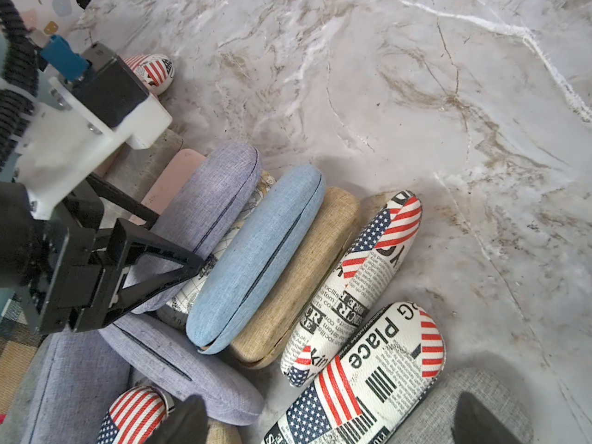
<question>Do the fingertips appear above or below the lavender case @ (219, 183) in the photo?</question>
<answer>Below</answer>
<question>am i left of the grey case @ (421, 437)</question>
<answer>Yes</answer>
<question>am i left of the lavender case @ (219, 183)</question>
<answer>No</answer>
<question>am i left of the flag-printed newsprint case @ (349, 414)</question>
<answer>Yes</answer>
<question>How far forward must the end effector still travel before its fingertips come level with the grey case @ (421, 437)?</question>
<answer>61 mm</answer>
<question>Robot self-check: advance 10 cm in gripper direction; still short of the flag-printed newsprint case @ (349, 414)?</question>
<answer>No</answer>
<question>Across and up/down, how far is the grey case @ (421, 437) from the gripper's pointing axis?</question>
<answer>Right: 57 mm, down: 109 mm</answer>
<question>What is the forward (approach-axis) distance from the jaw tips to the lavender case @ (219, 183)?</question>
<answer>169 mm</answer>
